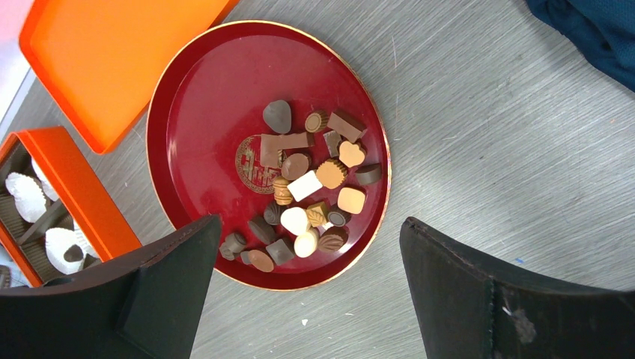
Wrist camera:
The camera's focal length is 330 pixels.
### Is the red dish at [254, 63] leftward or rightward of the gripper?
left

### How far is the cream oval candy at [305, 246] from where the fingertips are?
9.0 inches

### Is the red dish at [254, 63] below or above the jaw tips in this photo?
above

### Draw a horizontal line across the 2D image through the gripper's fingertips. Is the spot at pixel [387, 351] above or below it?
below

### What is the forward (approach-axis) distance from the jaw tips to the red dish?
9.5 inches

